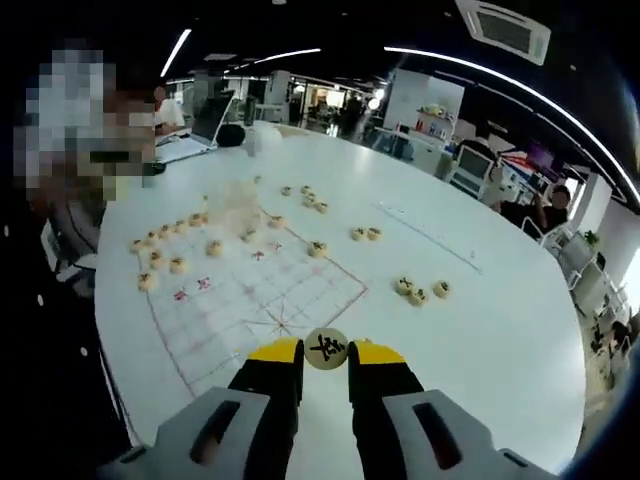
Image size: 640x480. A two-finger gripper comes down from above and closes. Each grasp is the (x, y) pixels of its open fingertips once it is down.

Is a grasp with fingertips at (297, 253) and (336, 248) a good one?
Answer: Yes

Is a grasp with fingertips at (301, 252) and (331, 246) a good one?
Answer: Yes

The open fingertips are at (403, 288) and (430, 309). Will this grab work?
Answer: No

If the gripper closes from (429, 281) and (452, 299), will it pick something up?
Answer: Yes

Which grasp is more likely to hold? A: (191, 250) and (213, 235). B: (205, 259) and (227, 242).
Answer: B

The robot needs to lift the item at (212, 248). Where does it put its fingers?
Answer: [[202, 253], [230, 247]]

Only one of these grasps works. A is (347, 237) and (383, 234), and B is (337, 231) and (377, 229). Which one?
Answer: A

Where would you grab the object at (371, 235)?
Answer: [[342, 235], [387, 235]]

